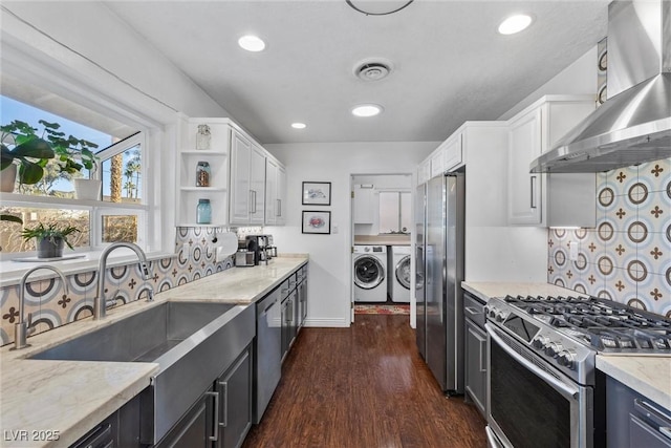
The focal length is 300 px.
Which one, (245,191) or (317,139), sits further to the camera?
(317,139)

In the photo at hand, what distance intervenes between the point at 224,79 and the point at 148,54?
1.82ft

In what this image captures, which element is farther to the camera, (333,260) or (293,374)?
(333,260)

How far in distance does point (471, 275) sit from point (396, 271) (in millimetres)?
2815

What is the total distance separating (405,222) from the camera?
5895 mm

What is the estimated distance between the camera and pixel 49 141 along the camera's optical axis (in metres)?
1.36

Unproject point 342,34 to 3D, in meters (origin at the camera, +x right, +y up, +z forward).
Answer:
(0.04, 1.10, 1.73)

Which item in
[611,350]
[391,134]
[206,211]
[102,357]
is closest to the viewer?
[611,350]

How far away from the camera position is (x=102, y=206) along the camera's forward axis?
5.23 feet

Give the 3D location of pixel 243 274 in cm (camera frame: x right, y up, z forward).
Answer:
(-84, -46, 273)

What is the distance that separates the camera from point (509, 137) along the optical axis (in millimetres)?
2234

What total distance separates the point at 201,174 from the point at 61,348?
135cm

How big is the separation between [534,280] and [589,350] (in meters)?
1.39

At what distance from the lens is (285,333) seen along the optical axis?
2736 millimetres

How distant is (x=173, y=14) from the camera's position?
1.58 meters

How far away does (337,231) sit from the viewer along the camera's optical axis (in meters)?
4.10

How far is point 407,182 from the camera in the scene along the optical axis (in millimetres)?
5848

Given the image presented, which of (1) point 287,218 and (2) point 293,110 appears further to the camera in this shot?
(1) point 287,218

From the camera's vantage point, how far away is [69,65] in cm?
132

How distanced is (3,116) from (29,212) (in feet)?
1.29

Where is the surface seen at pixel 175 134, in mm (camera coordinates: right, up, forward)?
(-1110, 619, 2074)

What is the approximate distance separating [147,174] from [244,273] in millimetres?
1185

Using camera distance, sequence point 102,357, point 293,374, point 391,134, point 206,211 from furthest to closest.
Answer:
1. point 391,134
2. point 293,374
3. point 206,211
4. point 102,357
